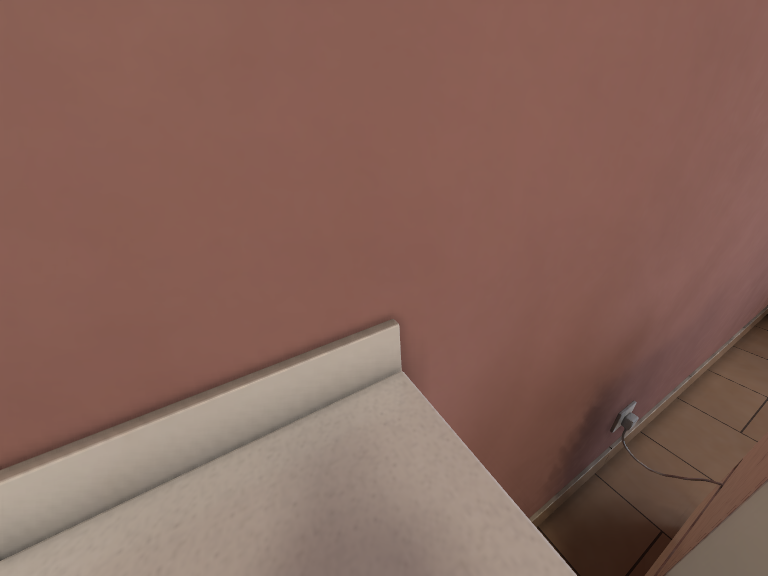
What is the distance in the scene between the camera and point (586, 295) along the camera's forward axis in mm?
408

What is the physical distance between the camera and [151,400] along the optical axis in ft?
0.567

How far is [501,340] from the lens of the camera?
34.4cm

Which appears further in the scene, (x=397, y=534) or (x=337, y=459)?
(x=337, y=459)

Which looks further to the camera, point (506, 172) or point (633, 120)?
point (633, 120)

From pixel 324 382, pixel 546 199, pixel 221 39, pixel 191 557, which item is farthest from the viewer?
pixel 546 199

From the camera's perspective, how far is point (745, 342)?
1487mm

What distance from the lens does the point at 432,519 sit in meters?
0.160

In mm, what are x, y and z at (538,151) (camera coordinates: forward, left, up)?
(246, -132, 116)

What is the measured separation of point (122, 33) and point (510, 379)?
45.7cm

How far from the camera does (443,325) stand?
0.279 m

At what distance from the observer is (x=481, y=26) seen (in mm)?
178

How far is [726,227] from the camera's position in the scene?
0.606 metres

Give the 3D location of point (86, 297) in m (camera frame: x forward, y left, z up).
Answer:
(0.138, 0.143, -0.005)

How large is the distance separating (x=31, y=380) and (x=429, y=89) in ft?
0.866

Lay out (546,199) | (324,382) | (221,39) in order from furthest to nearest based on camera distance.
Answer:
(546,199), (324,382), (221,39)

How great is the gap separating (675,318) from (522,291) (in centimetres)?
68.4

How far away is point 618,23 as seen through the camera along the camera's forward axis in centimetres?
23.1

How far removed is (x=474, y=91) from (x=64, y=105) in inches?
8.30

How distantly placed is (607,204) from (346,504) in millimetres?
397

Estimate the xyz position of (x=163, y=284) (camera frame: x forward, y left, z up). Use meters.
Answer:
(0.152, 0.116, 0.002)

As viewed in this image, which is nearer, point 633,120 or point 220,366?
point 220,366

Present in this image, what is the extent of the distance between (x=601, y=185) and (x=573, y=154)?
0.075 meters
